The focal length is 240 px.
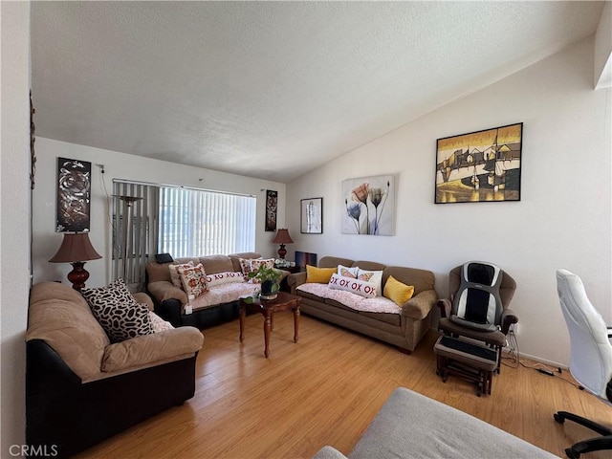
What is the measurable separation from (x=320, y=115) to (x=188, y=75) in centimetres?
145

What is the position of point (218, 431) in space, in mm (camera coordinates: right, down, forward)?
(-581, 1344, 1568)

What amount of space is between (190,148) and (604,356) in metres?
4.27

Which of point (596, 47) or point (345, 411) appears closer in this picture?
point (345, 411)

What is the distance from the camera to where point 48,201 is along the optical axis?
2576mm

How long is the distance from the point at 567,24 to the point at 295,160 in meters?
3.24

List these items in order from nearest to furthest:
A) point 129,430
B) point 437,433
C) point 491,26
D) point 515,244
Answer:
point 437,433, point 129,430, point 491,26, point 515,244

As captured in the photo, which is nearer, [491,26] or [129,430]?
[129,430]

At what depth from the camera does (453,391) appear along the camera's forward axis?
2.02 metres

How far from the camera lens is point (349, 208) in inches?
160

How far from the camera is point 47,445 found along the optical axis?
1256mm

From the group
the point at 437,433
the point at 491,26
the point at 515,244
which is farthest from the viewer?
the point at 515,244

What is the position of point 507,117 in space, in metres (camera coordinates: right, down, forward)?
(2.27, -1.27, 2.66)

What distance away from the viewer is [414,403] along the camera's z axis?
122 cm

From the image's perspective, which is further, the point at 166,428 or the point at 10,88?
the point at 166,428

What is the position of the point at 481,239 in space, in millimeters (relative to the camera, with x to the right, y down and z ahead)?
(2101, 120, 2826)

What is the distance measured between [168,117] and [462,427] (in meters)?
3.32

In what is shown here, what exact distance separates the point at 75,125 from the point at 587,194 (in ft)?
16.8

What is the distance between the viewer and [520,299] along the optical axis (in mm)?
2592

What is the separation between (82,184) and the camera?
2.79 m

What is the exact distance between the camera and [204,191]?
13.1ft

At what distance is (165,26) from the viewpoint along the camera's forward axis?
1.55m

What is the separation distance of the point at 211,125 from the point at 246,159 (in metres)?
1.03
